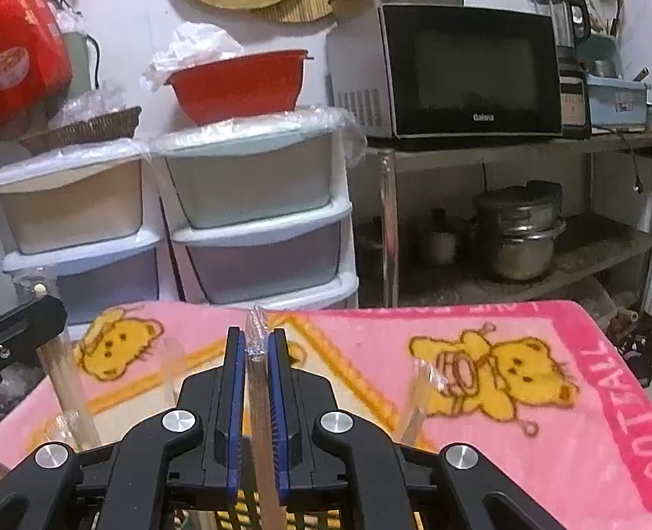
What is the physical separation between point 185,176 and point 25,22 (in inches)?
19.60

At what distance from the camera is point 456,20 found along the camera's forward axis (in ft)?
2.141

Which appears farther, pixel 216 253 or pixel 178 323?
pixel 216 253

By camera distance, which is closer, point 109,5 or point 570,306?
point 570,306

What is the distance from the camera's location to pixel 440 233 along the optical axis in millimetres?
1061

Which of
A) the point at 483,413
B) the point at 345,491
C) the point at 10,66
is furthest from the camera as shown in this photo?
the point at 10,66

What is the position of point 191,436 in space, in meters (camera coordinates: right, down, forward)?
(-0.026, 0.035, 0.074)

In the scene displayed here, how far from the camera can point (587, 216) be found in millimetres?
1407

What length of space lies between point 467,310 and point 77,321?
0.729m

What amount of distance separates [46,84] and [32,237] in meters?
0.329

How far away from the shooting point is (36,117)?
0.751 meters

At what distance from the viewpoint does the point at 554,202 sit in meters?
0.918

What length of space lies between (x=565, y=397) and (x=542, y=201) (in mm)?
649

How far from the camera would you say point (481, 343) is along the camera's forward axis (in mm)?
529

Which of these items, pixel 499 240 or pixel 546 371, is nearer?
pixel 546 371

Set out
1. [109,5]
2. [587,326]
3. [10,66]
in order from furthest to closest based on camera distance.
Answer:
[109,5] → [10,66] → [587,326]

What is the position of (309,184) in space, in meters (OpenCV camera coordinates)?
(-0.029, -0.146, 0.733)

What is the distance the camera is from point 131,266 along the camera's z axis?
0.713 m

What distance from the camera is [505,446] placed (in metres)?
0.355

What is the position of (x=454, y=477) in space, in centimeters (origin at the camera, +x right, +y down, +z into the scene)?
(2.6, 4.0, 6.8)

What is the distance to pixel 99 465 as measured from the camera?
66 millimetres

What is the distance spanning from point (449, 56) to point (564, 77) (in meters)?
0.417

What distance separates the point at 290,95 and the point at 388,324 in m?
0.459
